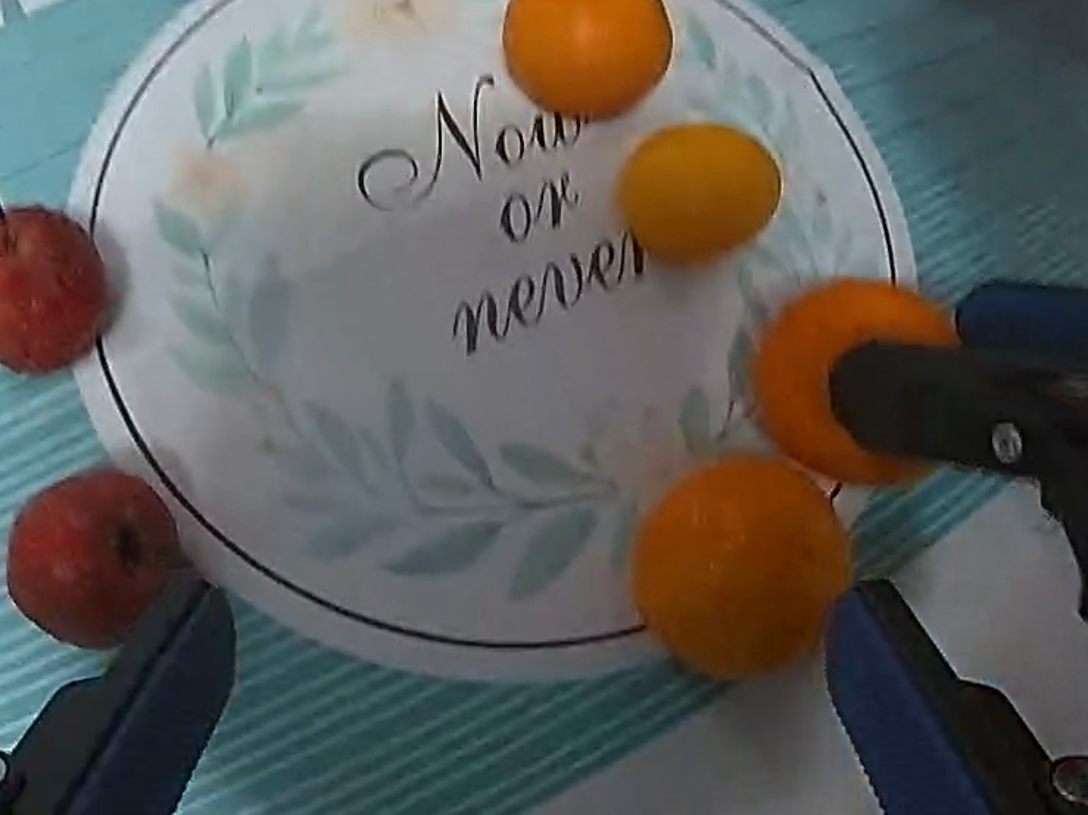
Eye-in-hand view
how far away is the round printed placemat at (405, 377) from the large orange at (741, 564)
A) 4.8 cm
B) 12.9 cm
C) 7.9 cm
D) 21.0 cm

C

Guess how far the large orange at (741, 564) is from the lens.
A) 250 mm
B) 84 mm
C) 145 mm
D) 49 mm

C

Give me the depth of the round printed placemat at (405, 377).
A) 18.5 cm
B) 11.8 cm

A

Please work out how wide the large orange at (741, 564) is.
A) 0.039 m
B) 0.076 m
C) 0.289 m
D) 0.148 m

A

